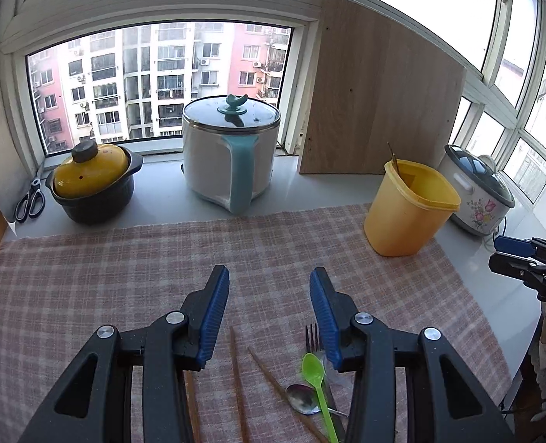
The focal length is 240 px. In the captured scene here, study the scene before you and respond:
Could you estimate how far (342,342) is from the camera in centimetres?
7.0

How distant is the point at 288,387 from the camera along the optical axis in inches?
8.48

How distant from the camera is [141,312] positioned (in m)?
0.256

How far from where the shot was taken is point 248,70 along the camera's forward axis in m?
0.467

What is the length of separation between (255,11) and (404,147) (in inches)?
20.31

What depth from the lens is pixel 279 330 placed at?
0.280m

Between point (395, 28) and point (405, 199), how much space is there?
0.419 meters

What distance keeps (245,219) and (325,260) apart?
14.7 centimetres

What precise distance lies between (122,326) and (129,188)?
23.7 centimetres

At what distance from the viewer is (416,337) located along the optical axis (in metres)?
0.069

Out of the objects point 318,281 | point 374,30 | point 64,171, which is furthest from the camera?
point 374,30

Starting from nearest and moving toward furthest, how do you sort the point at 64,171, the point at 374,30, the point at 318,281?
the point at 318,281 < the point at 64,171 < the point at 374,30

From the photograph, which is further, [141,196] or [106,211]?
[141,196]

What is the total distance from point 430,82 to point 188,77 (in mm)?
625

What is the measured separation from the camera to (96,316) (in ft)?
0.762

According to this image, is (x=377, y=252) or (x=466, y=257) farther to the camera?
(x=466, y=257)

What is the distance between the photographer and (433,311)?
32.1 cm

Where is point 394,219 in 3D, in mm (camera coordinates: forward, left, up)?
(341, -190, 1)

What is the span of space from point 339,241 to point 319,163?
0.691 ft

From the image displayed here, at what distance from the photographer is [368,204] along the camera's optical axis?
493mm

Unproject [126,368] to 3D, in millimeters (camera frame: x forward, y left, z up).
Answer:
(63, 53, -55)

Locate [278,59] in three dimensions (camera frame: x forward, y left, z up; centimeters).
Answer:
(46.1, -1.4, 37.5)
